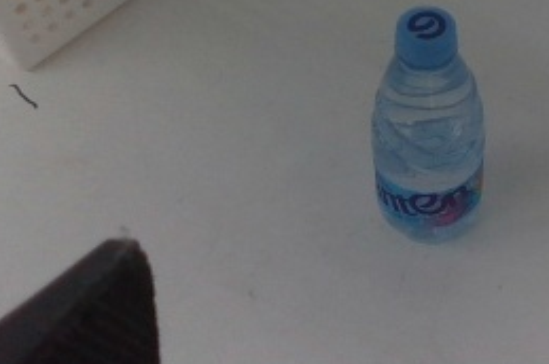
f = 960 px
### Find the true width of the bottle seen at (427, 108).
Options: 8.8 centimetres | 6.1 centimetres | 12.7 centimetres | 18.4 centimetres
6.1 centimetres

